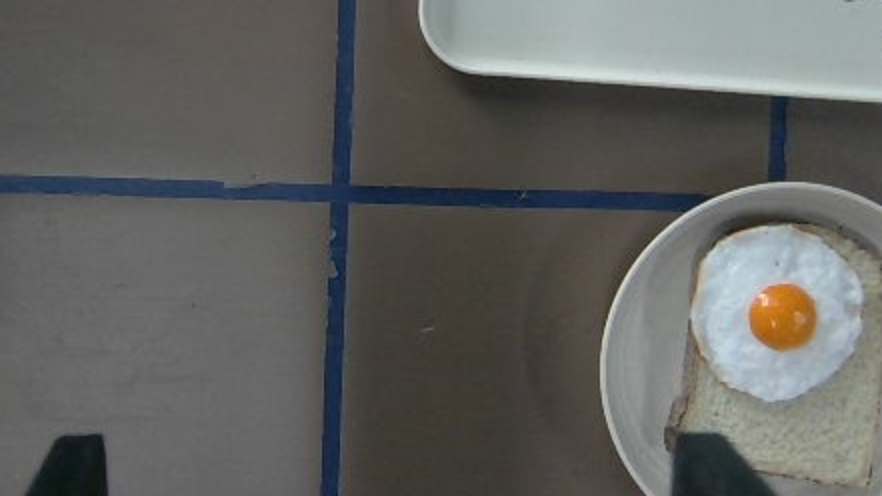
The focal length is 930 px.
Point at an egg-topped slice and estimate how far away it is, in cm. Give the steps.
Pixel: (777, 303)
Endpoints: (713, 248), (834, 370)
Span in the image = √((834 − 713)² + (370 − 248)²) = 172 px
Real span ≈ 9.1 cm
Distance = focal length × real span ÷ span in the image = 930 × 9.1 ÷ 172 = 49.2 cm
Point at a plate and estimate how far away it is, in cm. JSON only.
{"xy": [645, 341], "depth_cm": 50.3}
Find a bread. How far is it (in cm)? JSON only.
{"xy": [817, 437], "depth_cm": 49.5}
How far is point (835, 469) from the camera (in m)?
0.495
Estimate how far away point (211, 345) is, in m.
0.511
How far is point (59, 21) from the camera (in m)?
0.506
